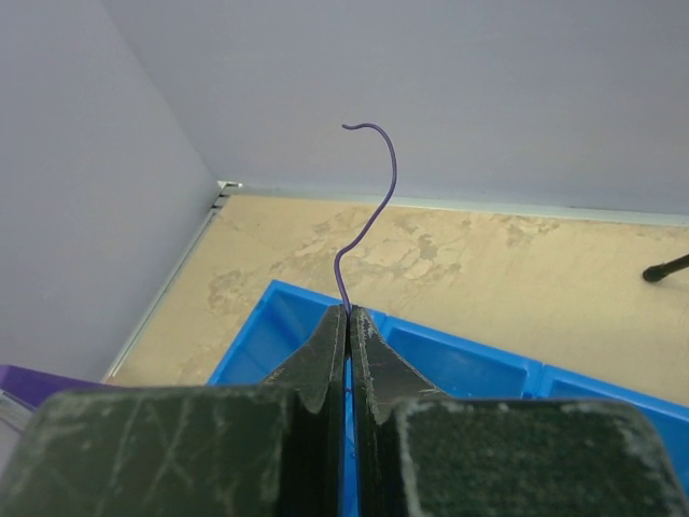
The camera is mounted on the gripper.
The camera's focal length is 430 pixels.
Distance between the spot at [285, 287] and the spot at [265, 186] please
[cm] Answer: Roughly 36.6 centimeters.
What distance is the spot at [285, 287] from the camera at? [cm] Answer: About 49.2 centimeters.
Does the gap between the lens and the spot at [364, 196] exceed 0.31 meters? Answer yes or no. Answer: yes
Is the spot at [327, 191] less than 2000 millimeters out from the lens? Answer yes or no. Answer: yes
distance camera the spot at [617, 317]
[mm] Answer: Around 488 millimeters.
